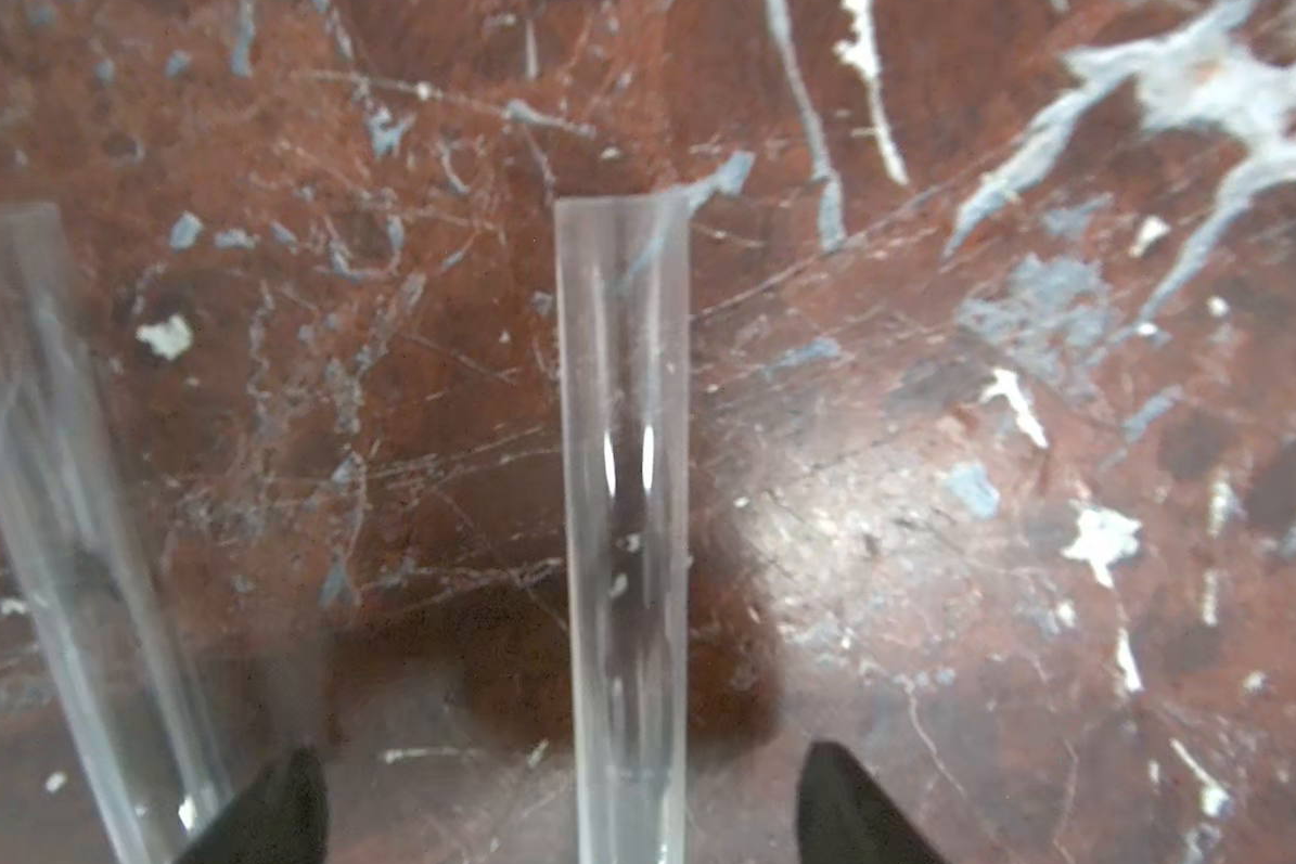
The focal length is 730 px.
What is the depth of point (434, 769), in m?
0.105
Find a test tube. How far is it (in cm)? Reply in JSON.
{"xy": [620, 236], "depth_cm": 9.1}
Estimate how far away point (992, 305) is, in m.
0.093
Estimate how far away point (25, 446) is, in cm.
9.4
